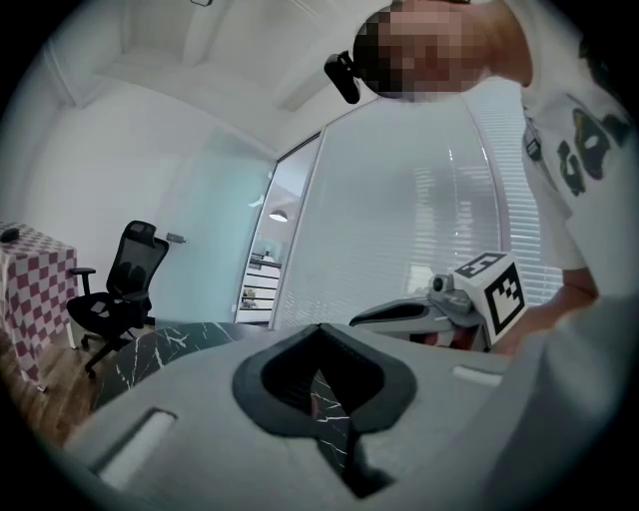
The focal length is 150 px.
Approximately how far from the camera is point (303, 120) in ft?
5.705

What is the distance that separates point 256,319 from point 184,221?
61.13 inches

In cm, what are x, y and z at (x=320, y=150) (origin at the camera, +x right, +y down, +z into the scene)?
(0.9, -91.1, 117.9)

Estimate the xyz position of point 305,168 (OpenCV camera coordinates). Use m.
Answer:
(-0.197, -1.119, 1.822)

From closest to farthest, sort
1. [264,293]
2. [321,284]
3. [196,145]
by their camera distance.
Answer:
[321,284] → [196,145] → [264,293]

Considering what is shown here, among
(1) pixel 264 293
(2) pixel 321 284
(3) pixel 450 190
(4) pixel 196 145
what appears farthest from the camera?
(1) pixel 264 293

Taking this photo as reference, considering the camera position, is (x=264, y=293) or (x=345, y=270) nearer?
(x=345, y=270)

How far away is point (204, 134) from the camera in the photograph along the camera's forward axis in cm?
118.6

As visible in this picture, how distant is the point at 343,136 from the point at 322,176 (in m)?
0.393

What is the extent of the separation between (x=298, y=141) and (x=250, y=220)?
1135 mm

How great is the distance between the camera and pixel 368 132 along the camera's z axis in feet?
2.784

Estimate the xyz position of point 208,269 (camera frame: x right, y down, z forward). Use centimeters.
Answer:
(-123.6, 18.7, 143.9)

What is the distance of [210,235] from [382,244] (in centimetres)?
167.8

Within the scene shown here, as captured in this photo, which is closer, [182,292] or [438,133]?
[438,133]

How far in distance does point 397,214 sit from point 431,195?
0.169m

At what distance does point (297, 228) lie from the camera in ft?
3.591

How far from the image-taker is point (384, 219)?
65.9 centimetres

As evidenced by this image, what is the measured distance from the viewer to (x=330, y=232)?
2.848ft

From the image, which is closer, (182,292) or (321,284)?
(321,284)

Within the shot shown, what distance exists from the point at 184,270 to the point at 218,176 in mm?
1099

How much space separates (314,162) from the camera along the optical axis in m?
1.188

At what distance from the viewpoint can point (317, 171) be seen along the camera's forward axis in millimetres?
1132

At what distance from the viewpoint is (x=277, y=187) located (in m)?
2.317
